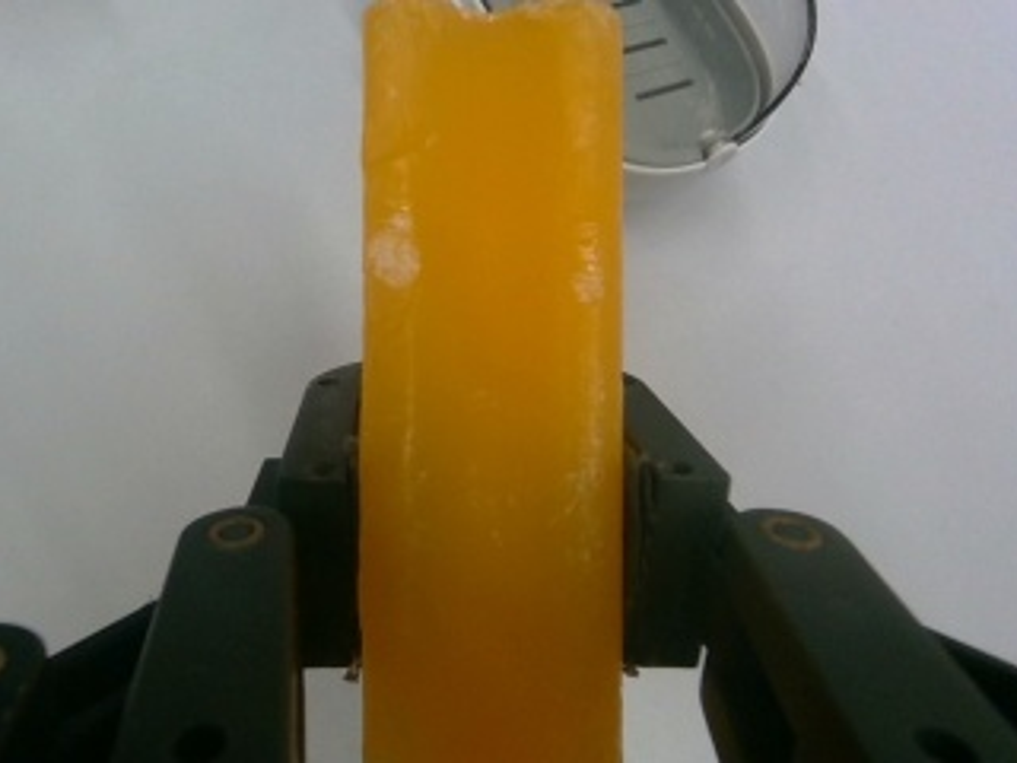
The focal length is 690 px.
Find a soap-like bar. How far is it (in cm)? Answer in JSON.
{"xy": [491, 456], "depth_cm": 7.8}
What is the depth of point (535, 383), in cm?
7.9
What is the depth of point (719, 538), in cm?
7.4
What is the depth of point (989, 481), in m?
0.224
